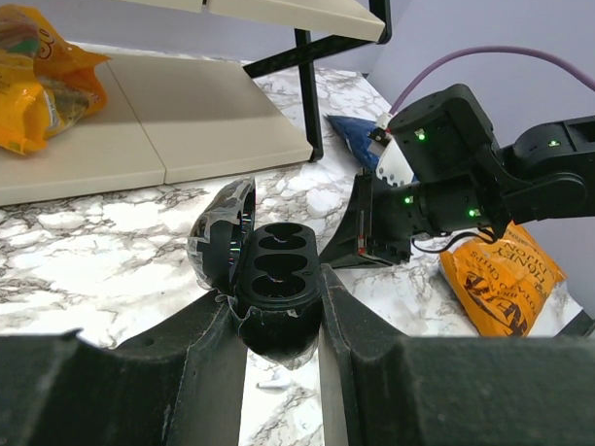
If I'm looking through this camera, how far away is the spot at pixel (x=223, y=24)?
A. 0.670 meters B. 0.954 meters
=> A
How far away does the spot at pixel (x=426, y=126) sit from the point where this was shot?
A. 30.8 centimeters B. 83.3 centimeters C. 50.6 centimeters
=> A
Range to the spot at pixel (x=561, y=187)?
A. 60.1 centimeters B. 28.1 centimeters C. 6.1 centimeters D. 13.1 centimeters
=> B
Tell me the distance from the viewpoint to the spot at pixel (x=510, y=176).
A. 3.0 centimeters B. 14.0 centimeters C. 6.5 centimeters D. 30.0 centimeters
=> D
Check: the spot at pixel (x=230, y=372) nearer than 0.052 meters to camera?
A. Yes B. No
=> B
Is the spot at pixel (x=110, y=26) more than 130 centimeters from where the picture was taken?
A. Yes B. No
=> B
